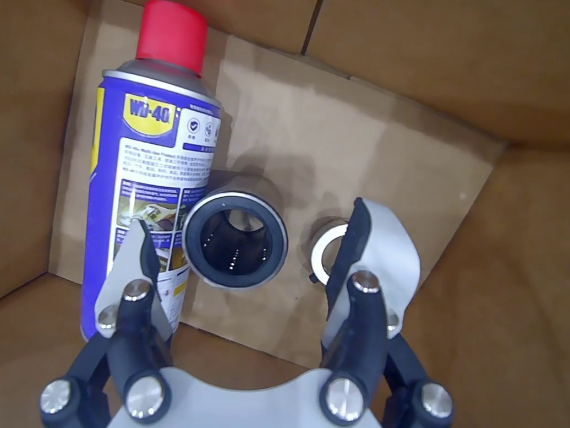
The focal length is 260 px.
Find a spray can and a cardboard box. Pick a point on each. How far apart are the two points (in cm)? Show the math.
Spray can: at (156, 123), depth ~ 11.5 cm
Cardboard box: at (510, 318), depth ~ 12.4 cm
Offset in the image plane ~ 19.9 cm
Depth offset = 12.4 - 11.5 = 0.9 cm
Distance = sqrt(offset in the image plane**2 + depth offset**2) = sqrt(19.9**2 + 0.9**2) = 19.9 cm
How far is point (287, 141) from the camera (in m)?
0.176
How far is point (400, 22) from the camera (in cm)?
9.1
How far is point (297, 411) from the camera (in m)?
0.056
